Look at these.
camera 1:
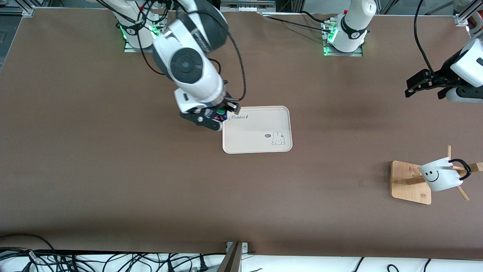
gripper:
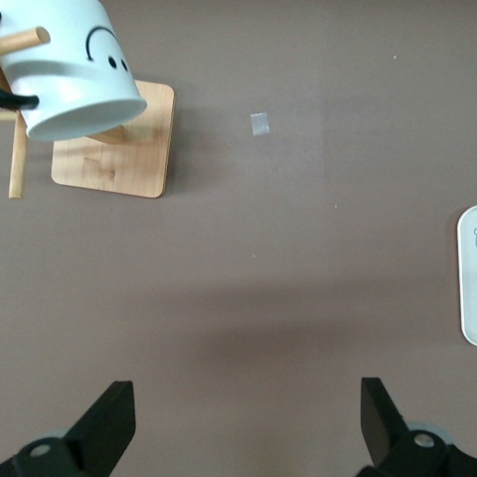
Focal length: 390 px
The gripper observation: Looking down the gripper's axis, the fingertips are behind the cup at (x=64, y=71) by 11.7 centimeters.
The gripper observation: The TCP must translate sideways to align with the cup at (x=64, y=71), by 13.6 centimeters to the left.
